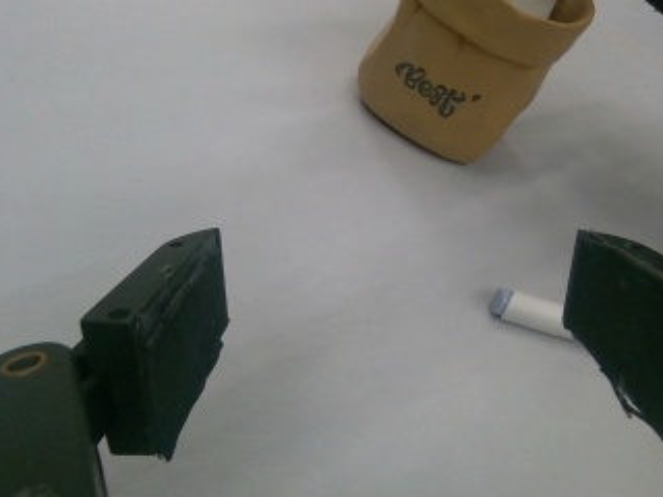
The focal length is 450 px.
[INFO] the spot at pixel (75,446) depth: 5.0 cm
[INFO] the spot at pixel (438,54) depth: 18.6 cm
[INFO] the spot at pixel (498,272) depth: 19.1 cm
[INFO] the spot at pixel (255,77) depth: 22.5 cm
